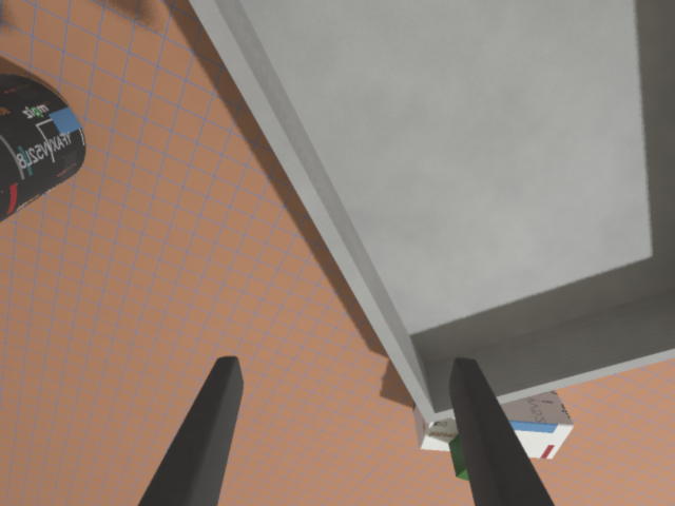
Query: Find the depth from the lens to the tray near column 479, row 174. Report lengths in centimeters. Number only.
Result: 21.0
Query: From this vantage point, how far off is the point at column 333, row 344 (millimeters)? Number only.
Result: 280
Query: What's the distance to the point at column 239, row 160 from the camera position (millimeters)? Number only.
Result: 211
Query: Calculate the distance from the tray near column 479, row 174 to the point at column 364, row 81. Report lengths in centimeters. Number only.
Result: 7.6
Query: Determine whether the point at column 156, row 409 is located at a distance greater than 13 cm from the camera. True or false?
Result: true
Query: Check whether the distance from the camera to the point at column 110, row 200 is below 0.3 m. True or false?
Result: true
